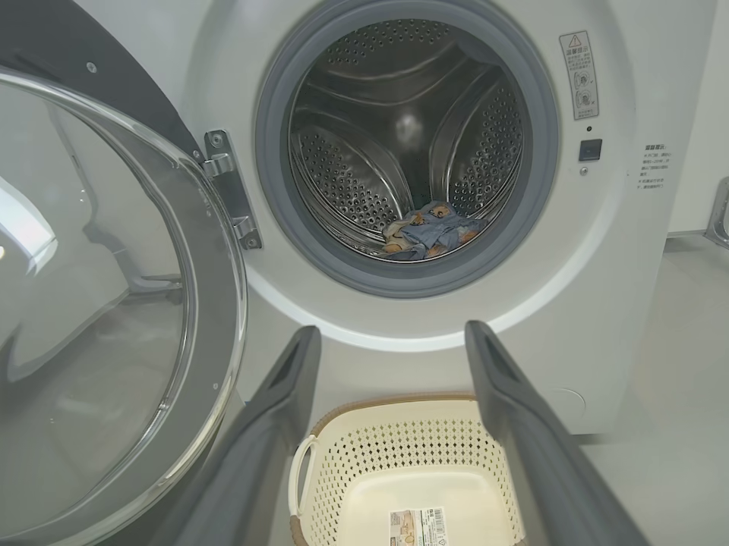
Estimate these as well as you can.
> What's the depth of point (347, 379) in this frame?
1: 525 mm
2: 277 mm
1
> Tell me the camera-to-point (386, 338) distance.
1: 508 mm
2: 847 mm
1
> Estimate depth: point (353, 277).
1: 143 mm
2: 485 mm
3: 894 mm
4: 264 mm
2
